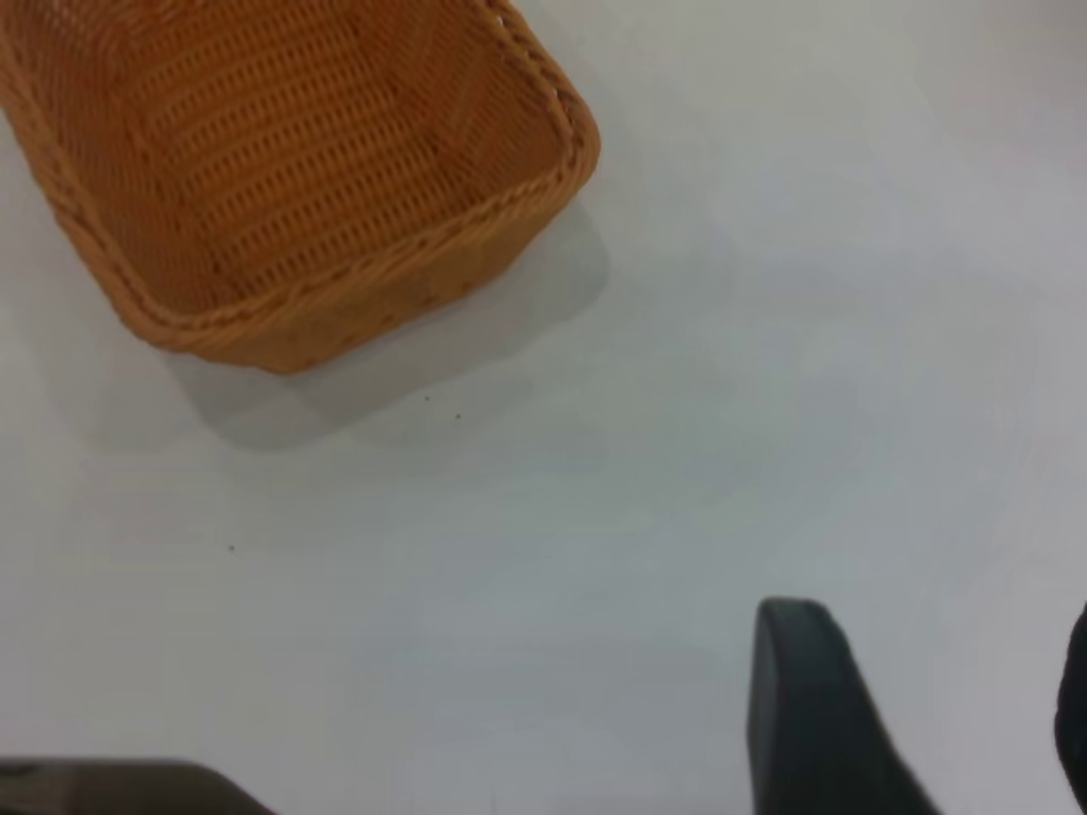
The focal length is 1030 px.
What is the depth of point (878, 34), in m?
0.541
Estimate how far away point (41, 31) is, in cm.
45.6
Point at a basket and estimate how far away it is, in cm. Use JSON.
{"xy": [289, 163], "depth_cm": 50.2}
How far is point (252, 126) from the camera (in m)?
0.512
